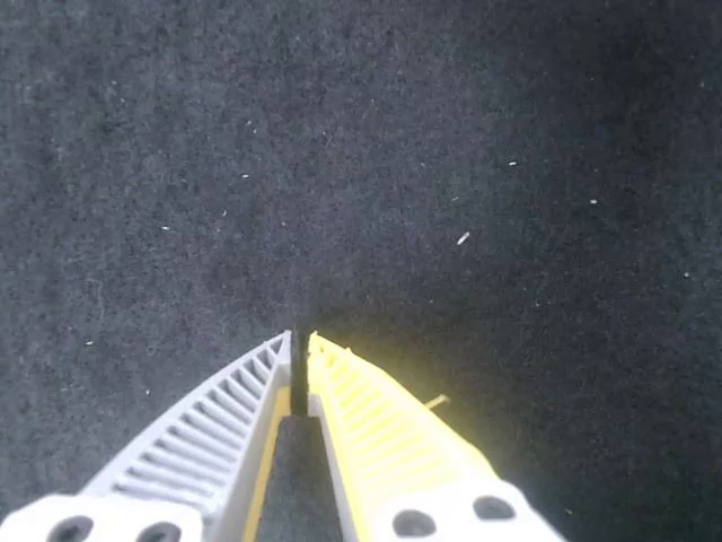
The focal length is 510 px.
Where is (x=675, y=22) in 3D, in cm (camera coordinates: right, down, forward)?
(8.5, -6.3, 13.3)

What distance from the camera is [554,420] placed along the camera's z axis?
0.430 ft

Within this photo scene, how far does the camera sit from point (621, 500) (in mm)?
129

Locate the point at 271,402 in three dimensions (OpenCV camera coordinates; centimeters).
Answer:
(-1.6, 2.8, 10.5)

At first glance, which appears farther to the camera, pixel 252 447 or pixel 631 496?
pixel 631 496

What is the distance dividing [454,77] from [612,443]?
10.2 cm

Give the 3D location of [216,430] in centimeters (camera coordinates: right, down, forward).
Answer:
(-2.3, 3.0, 9.1)

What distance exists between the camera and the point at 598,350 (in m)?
0.131

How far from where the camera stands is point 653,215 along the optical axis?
5.19 inches

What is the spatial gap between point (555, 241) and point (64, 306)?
0.430ft

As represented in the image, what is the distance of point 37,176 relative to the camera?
0.459 feet

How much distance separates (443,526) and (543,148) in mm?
99

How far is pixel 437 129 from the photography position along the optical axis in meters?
0.135

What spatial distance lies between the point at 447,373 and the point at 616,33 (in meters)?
0.099

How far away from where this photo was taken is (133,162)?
0.455 ft

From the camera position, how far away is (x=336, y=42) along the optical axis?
137 millimetres

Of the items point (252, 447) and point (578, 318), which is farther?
point (578, 318)

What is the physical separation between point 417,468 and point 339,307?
2.30 inches

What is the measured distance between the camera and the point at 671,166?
0.132 metres

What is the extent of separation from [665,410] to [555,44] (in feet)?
0.321
